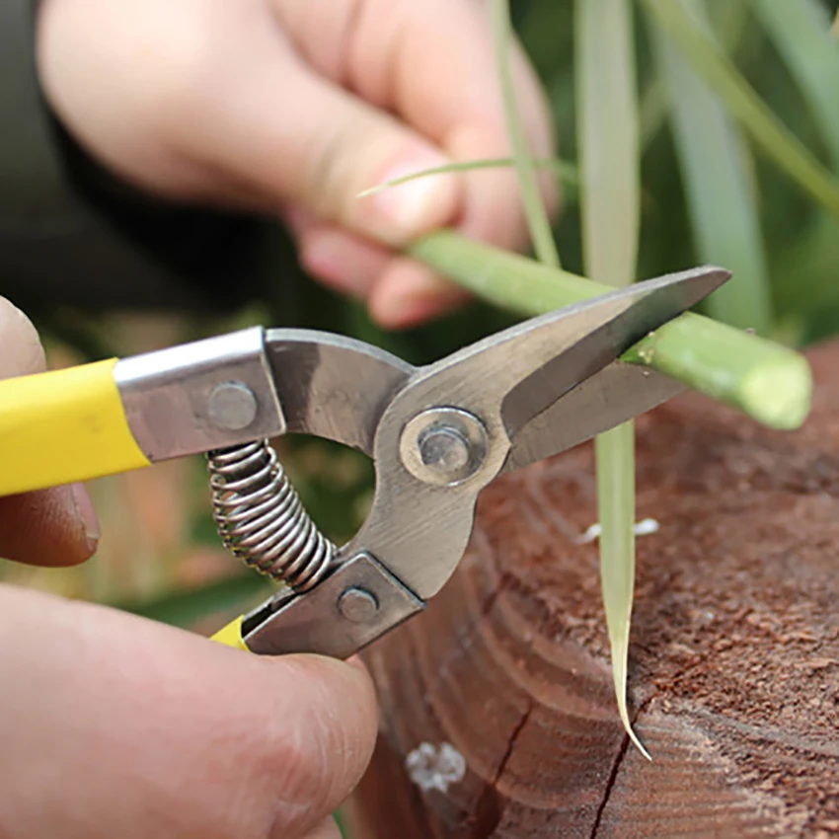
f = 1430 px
quick check: the metal coil spring or the spot at pixel (717, 196) closer to cam? Answer: The metal coil spring.
Work out how far the upper blade at (592, 398) is from the camera's viewpoint. (in inches) No need to be exact. Answer: 9 in.
depth of the pivot bolt at (443, 445)
(in inches) No need to be exact. Answer: 8 in.
Range to the green plant stem at (662, 349)? (in inches) No need to be exact. Answer: 8 in.
The spot at pixel (338, 613): more than 4 in from the lens or not? Write 1 for yes and 0 for no. Answer: 1
Which is nearer to us in this shot, the spot at pixel (229, 148) or the spot at pixel (490, 552)? Answer: The spot at pixel (490, 552).
